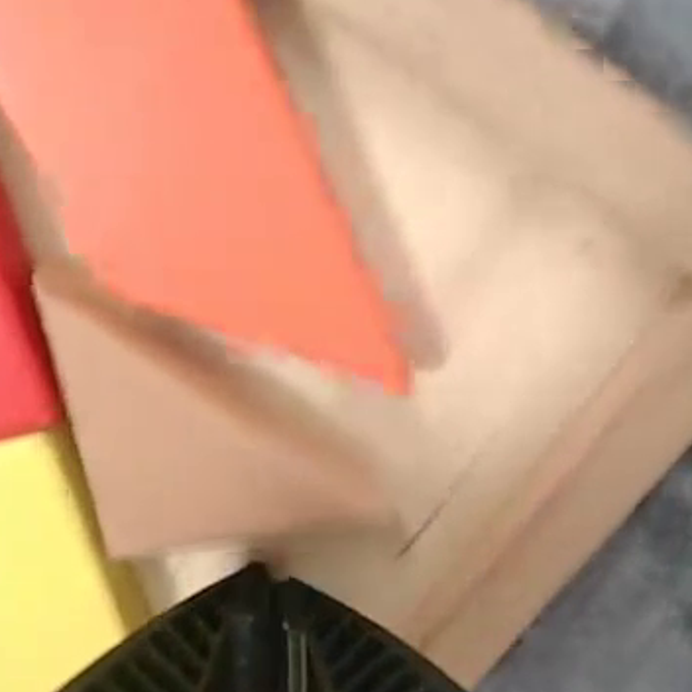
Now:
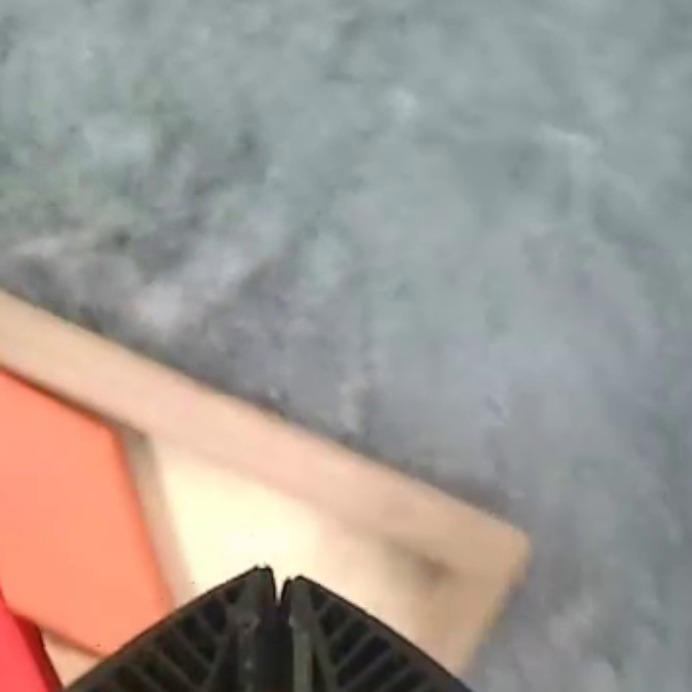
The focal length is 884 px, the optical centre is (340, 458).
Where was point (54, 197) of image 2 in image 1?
out of view
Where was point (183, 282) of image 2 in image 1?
out of view
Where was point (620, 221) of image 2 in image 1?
out of view
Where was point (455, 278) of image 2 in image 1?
out of view
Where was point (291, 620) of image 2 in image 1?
on the gripper
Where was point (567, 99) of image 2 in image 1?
out of view
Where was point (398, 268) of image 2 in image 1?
out of view
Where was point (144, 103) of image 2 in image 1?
out of view
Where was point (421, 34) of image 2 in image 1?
out of view
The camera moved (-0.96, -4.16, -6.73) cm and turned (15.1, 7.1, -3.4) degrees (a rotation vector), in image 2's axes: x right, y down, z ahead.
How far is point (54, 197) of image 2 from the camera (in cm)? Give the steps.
In image 1: out of view, so can't triangulate
Estimated depth ≈ 15.0 cm
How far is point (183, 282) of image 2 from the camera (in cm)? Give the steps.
In image 1: out of view, so can't triangulate
Estimated depth ≈ 15.5 cm
